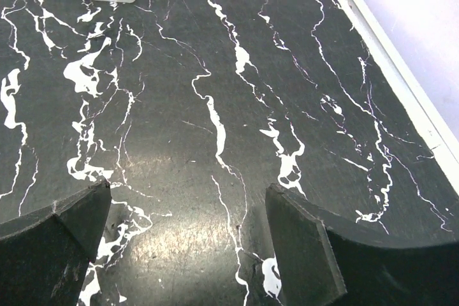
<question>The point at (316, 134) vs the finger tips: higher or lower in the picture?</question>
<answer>higher</answer>
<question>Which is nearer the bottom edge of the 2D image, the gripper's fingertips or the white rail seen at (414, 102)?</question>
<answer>the gripper's fingertips</answer>
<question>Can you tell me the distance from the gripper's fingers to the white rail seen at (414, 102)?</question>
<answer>roughly 7.8 inches</answer>
